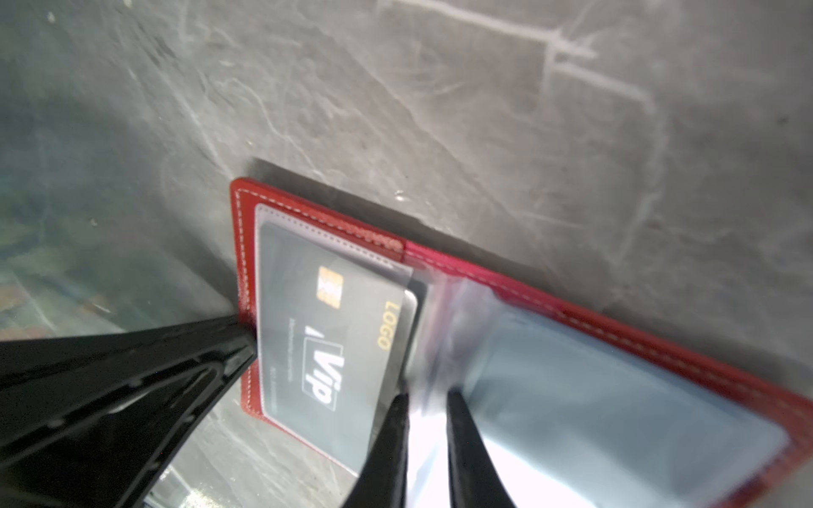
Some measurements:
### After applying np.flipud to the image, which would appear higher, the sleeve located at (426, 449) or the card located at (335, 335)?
The sleeve

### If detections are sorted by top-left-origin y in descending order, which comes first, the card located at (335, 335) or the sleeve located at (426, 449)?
The sleeve

